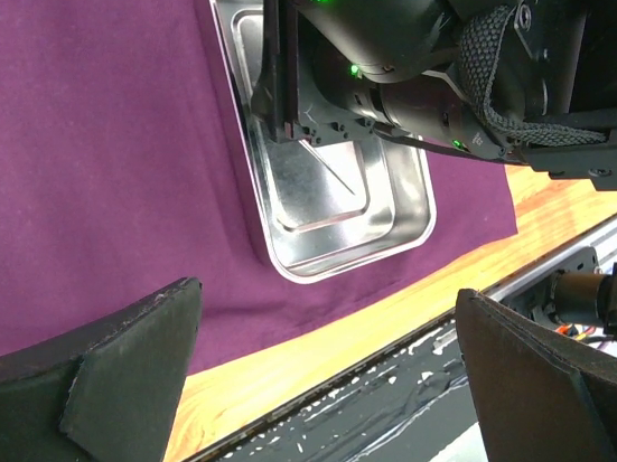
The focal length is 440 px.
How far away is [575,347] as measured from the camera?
8.9 cm

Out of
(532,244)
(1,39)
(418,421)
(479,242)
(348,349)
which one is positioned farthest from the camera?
(532,244)

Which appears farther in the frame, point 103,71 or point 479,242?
point 479,242

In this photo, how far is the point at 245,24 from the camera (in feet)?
1.100

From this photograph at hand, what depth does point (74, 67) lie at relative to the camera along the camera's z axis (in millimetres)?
277

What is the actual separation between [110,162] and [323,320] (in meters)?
0.189

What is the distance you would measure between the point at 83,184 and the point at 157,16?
126 mm

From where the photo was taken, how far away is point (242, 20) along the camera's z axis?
0.334 meters

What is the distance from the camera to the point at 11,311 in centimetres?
25.6

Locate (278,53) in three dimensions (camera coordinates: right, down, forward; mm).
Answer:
(-17, -100, 248)

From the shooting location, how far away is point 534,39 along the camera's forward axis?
5.26 inches

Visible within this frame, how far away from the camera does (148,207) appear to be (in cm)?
29.6

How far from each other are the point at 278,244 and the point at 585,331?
431 mm

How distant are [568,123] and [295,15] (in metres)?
0.147

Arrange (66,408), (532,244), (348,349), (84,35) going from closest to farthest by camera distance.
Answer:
1. (66,408)
2. (84,35)
3. (348,349)
4. (532,244)

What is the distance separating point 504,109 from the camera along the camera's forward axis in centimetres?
14.8

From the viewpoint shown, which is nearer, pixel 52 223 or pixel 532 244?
pixel 52 223

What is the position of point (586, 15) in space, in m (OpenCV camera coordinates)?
(0.096, -0.075, 0.146)

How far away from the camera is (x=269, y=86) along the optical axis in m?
0.290

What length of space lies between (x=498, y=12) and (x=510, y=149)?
0.059m

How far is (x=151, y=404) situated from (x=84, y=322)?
19.1 centimetres

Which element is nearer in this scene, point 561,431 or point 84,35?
point 561,431

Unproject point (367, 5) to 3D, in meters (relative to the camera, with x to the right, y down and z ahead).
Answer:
(0.018, -0.068, 0.132)
